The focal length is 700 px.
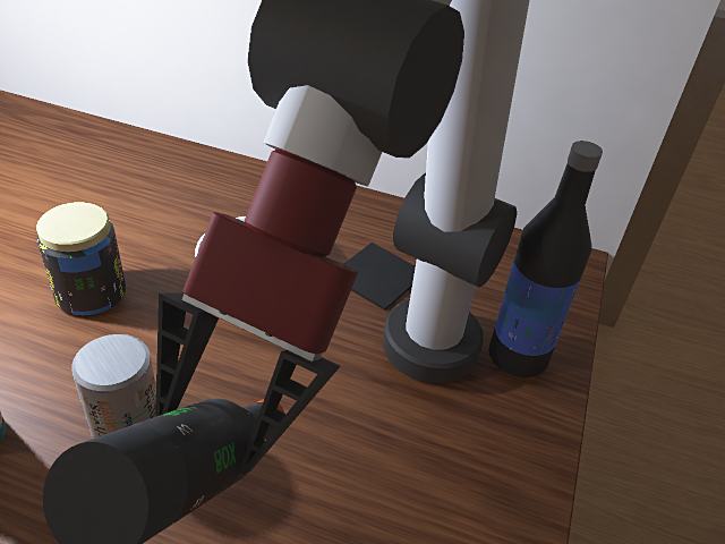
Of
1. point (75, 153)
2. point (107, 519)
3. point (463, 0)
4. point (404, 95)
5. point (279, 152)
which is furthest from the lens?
point (75, 153)

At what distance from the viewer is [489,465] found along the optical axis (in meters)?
0.756

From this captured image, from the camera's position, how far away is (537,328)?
79.5 centimetres

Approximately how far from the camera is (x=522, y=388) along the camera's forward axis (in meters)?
0.840

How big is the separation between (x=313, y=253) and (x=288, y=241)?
0.062 feet

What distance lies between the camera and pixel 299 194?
0.415 meters

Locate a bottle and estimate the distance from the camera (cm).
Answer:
(147, 473), 34.6 cm

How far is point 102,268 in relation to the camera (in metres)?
0.837

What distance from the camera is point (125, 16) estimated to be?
1087 mm

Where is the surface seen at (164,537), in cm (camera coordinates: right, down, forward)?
(-19.0, 25.5, 66.8)

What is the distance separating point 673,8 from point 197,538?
0.786 m

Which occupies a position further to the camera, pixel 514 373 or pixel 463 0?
pixel 514 373

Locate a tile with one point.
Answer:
[381,275]

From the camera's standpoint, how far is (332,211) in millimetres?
425

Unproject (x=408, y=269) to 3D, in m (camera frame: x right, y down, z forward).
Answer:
(0.065, -0.004, 0.981)

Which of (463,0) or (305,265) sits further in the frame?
(463,0)

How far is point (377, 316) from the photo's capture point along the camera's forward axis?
0.912 metres

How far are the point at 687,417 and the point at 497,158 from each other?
1524mm

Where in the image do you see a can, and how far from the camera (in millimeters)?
(114,383), 663 millimeters

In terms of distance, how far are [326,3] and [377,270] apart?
595 mm

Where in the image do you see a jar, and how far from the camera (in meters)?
[80, 258], 0.810 meters
